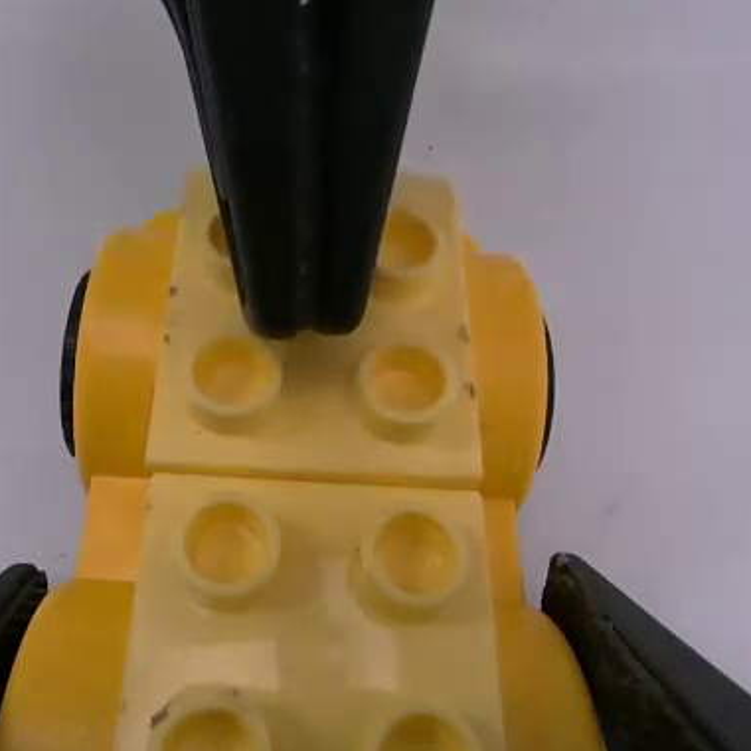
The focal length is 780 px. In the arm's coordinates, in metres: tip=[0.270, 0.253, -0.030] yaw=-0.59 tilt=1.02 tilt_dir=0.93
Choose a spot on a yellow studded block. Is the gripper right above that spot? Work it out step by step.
Yellow studded block: at (313, 645)
Going straight down, the gripper lands at: (288, 607)
Error right in the image: about -0.001 m
Error up in the image: about -0.010 m
Image right, in the arm's axes = (cos(yaw), sin(yaw)) = (cos(-0.59), sin(-0.59)) = (0.831, -0.556)
Image up, in the arm's axes = (-sin(yaw), cos(yaw)) = (0.556, 0.831)
Move = error right * image right + error up * image up = -0.001 * (0.831, -0.556) + (-0.010) * (0.556, 0.831) = (-0.006, -0.008) m
New position = tip + move = (0.270, 0.253) + (-0.006, -0.008) = (0.264, 0.245) m
Length of the move = sqrt((-0.006)^2 + (-0.008)^2) = 0.010 m
Lined up (within 0.02 m)? 0.010 < 0.02, so yes
